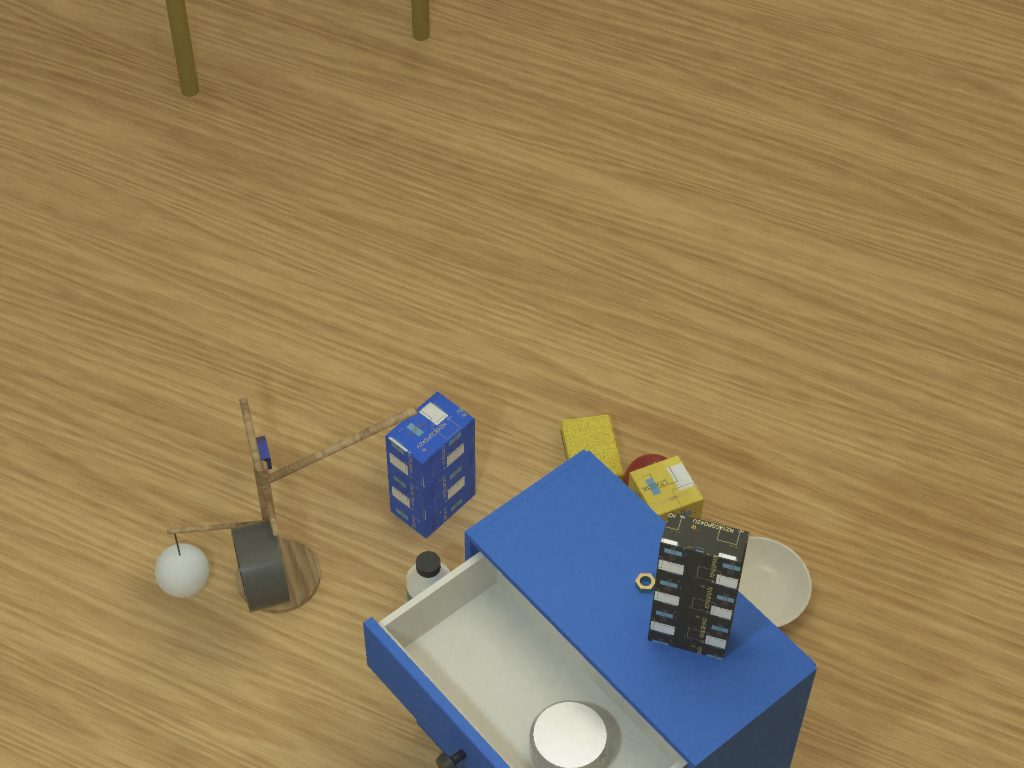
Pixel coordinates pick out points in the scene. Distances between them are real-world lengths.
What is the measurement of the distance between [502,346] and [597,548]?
641mm

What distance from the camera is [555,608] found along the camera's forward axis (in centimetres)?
202.2

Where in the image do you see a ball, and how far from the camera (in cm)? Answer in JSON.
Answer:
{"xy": [182, 570], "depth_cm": 231.5}

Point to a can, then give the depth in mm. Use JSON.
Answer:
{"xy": [569, 737], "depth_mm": 2003}

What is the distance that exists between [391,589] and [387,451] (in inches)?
7.07

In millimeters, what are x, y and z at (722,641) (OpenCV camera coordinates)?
(216, 265, 1957)

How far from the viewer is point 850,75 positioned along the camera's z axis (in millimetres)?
3003

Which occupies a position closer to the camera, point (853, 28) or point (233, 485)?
point (233, 485)

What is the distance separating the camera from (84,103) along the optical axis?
2.947m

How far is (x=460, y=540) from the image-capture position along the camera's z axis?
2.458m

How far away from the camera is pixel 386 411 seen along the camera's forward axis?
2586 millimetres

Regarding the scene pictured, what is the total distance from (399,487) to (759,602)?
478mm

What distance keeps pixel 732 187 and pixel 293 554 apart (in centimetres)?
90.1

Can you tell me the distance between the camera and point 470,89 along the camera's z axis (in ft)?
9.761

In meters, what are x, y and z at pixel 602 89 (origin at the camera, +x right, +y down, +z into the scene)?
(0.142, -0.461, 2.978)

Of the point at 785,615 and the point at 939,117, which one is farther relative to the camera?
the point at 939,117

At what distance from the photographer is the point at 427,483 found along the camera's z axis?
2.369 m

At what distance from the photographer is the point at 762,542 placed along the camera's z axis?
7.965 ft

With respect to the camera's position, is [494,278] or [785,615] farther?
[494,278]
